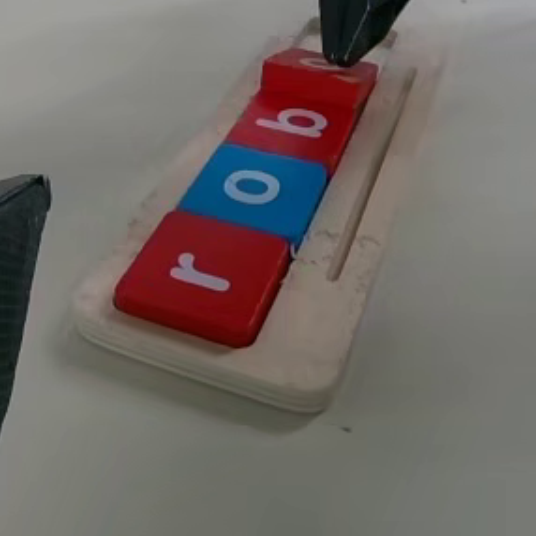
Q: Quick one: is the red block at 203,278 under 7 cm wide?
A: Yes
